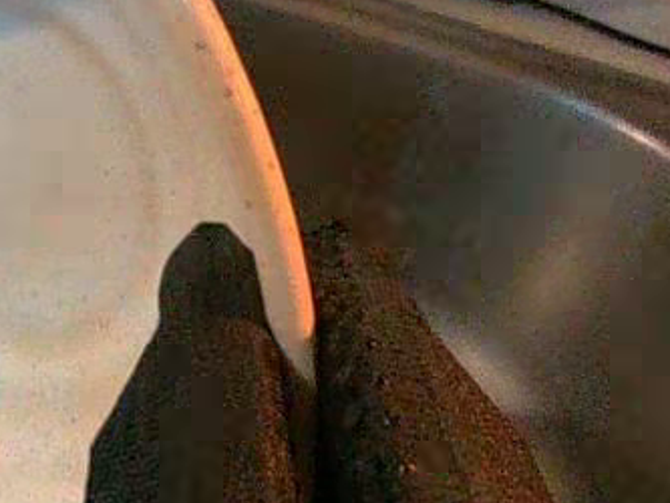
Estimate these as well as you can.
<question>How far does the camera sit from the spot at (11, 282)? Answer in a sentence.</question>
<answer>Seen from the camera, the spot at (11, 282) lies at a depth of 14 cm.</answer>
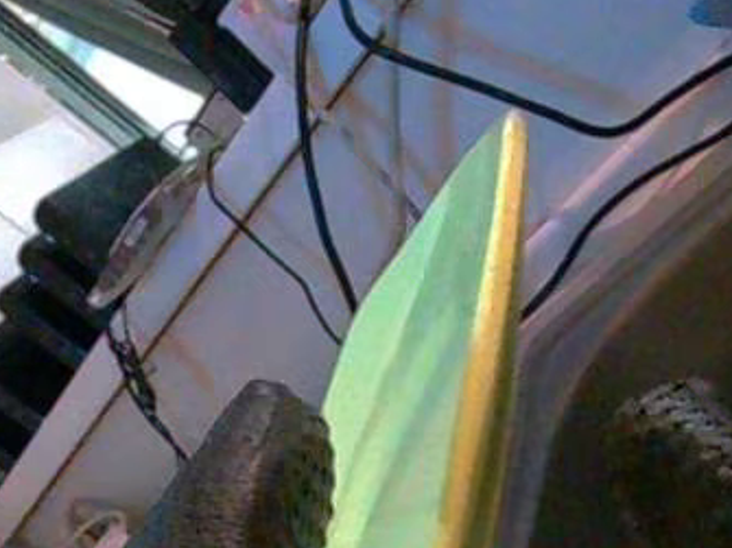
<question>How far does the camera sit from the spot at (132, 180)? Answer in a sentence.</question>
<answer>Seen from the camera, the spot at (132, 180) lies at a depth of 84 cm.</answer>
